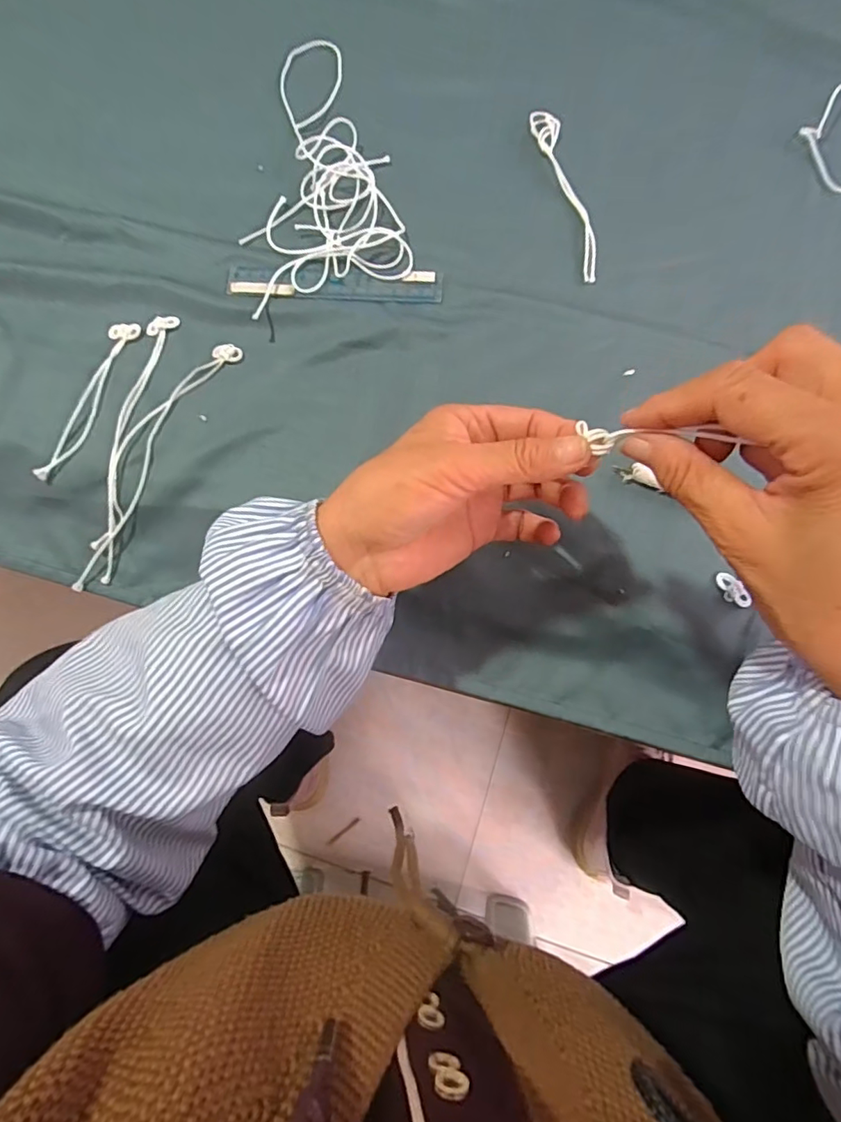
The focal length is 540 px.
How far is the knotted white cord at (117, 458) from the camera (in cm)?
36.3
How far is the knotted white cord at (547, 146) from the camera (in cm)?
40.0
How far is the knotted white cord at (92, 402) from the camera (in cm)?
36.9
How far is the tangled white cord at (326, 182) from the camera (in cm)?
41.2
